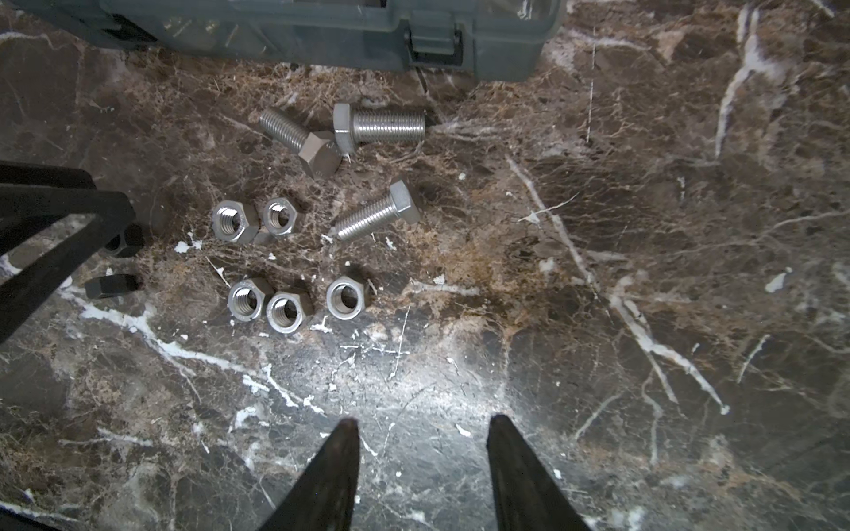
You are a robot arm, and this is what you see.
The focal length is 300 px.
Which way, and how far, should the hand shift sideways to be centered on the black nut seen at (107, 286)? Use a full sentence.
The side offset from the fingertips to the black nut seen at (107, 286) works out to 206 millimeters left.
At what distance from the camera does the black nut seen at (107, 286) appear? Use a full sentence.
The estimated depth of the black nut seen at (107, 286) from the camera is 193 millimeters.
